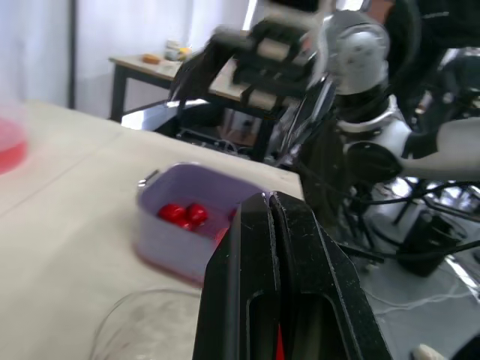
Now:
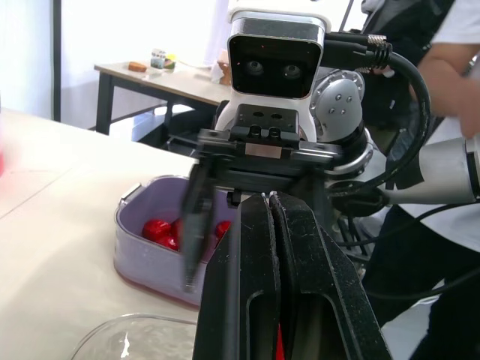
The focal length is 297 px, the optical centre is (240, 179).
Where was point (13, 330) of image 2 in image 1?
[43, 299]
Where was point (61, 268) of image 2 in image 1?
[84, 246]
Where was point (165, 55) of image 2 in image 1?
[178, 48]
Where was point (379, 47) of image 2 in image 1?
moved
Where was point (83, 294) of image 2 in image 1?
[105, 270]
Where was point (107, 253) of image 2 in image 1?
[126, 234]
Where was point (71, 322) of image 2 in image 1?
[94, 295]
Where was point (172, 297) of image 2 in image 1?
[188, 276]
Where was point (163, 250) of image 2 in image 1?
[181, 230]
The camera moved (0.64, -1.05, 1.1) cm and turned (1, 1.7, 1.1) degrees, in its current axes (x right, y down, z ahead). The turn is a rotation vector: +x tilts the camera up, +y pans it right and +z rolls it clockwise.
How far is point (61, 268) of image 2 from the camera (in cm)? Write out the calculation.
Match in image 1: (84, 246)
Lens distortion: small
Without the rotation = (84, 246) rotated by (-1, -1.7, -1.1) degrees = (73, 256)
Shift in x = 73 − 61 = 12 px
Pixels from centre = 73 − 240 = -167 px
Depth = (focal length × move right − pixels from centre × move ahead) / shift = (297 × 0.64 − (-167) × 1.1) / 12 = (190.08 − (-183.7)) / 12 = 373.78 / 12 = 31.1 cm
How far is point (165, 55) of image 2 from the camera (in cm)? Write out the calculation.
Match in image 1: (178, 48)
Lens distortion: small
Without the rotation = (178, 48) rotated by (-1, -1.7, -1.1) degrees = (167, 55)
Shift in x = 167 − 165 = 2 px, too small to triangulate
Depth ≈ 142.1 cm
